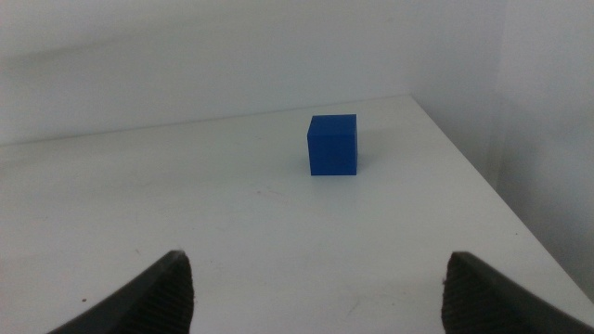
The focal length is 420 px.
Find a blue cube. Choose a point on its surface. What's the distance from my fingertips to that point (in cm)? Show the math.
Where the fingertips would meet: pixel (316, 282), depth ≈ 11.9 cm
Blue cube: pixel (331, 145), depth ≈ 43.1 cm
Ahead = object depth − fingertip depth = 43.1 − 11.9 = 31.2 cm
Right of the fingertips ≈ 3.5 cm
Down from the fingertips ≈ -5.7 cm
Distance = √(ahead² + right² + down²) = √(31.2² + 3.5² + (-5.7)²) = 31.9 cm
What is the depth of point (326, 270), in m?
0.330
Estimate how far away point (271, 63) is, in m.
0.603
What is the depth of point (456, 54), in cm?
61.3
